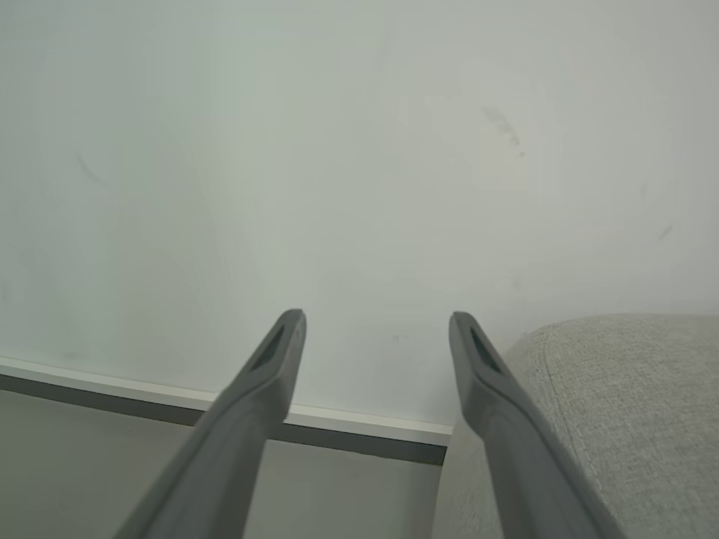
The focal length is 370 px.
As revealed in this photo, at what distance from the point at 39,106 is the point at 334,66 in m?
0.304

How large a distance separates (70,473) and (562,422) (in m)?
0.584

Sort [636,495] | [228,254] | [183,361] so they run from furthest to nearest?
[183,361] > [228,254] > [636,495]

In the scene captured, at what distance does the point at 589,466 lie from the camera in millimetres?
121

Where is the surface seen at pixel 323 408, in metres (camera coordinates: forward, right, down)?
(0.481, -0.051, 0.187)

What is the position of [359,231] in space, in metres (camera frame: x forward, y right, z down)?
(0.369, -0.002, -0.037)

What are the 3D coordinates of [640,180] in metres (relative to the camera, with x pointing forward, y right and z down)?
(0.297, 0.238, -0.076)

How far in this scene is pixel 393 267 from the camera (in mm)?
378

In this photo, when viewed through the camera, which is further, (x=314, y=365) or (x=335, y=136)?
(x=314, y=365)

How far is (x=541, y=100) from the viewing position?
0.291 m

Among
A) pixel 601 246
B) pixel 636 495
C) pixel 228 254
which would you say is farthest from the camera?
pixel 228 254

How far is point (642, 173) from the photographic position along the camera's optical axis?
11.61 inches

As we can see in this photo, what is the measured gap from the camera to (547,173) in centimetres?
31.1

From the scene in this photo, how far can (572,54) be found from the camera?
27.4cm

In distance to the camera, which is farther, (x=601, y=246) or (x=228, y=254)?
(x=228, y=254)

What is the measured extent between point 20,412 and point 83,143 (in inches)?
17.16

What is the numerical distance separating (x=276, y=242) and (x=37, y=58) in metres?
0.276

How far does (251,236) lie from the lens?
0.395 m

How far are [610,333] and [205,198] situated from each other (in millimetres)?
369

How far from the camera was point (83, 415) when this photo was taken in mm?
534

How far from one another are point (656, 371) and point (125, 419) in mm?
636

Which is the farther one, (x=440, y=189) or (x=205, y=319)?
(x=205, y=319)

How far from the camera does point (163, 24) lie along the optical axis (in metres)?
0.324
